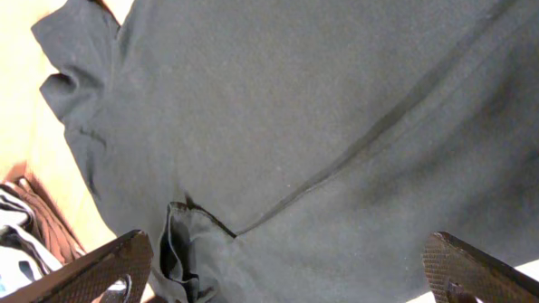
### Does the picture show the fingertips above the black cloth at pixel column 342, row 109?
No.

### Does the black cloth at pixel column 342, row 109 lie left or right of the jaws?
Relative to my fingers, the black cloth at pixel column 342, row 109 is on my right.

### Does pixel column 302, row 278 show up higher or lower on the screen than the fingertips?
Pixel column 302, row 278 is lower in the image.

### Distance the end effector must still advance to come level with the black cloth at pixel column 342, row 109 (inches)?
Counting only the direction the gripper points, the black cloth at pixel column 342, row 109 is ahead of the jaw tips by 5.2 inches.

